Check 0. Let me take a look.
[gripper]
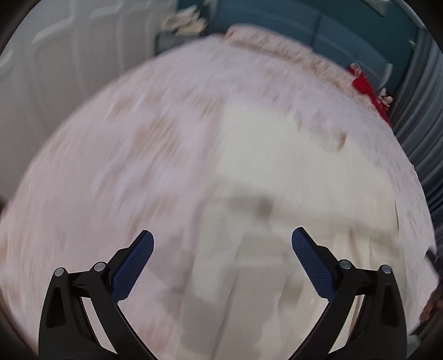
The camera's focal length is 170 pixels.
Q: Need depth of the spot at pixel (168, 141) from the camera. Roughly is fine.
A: 277 millimetres
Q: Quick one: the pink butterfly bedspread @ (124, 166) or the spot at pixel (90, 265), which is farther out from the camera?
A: the pink butterfly bedspread @ (124, 166)
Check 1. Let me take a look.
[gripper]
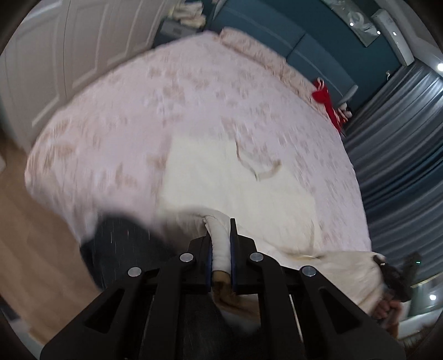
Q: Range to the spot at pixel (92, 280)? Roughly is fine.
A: 198 millimetres
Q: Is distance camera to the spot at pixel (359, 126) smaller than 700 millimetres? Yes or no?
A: no
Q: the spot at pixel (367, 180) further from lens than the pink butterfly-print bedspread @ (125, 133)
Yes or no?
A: yes
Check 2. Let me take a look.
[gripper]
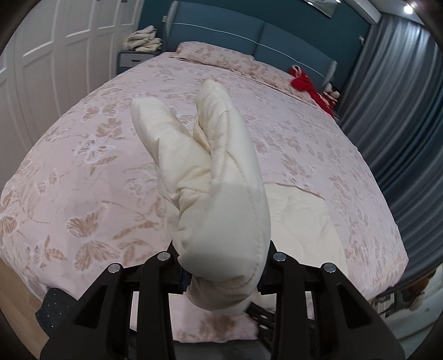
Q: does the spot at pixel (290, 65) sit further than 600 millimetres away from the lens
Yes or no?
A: yes
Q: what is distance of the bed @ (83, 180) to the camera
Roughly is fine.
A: 292 millimetres
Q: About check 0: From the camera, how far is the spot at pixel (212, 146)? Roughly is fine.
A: 292 millimetres
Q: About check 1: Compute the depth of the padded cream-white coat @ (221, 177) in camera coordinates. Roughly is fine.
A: 437 millimetres
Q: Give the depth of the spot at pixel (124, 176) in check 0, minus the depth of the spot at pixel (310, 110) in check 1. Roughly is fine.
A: -1111 millimetres
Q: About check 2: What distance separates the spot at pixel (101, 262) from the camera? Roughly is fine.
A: 213 millimetres
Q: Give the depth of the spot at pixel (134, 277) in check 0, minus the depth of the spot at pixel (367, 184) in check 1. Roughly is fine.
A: -1343 millimetres
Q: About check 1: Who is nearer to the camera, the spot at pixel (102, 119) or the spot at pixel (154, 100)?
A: the spot at pixel (102, 119)
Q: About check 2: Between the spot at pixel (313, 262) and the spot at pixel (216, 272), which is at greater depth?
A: the spot at pixel (313, 262)
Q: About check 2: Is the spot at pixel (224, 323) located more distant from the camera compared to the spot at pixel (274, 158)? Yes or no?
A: no
